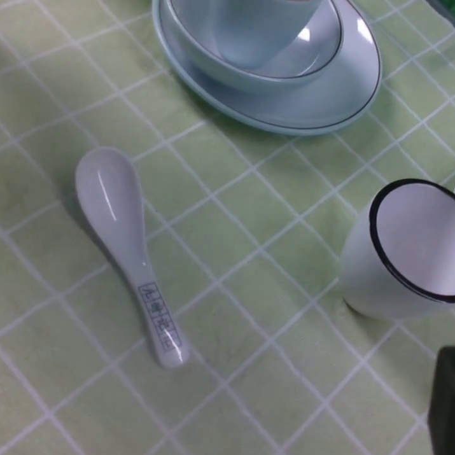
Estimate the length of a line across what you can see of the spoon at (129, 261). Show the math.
Actual size ≈ 13.5 cm
Edges: (96, 148), (160, 363)
Size in the image = sqrt((160 - 96)^2 + (363 - 148)^2) = 224 px
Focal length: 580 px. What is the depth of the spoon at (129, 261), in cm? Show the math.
Depth = focal length * actual size / size in the image = 580 * 13.5 / 224 = 35.0 cm
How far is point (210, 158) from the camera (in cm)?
41.3
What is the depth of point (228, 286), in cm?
36.9
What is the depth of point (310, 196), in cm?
42.2
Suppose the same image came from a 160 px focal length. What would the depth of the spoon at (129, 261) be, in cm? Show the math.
Depth = focal length * actual size / size in the image = 160 * 13.5 / 224 = 9.6 cm
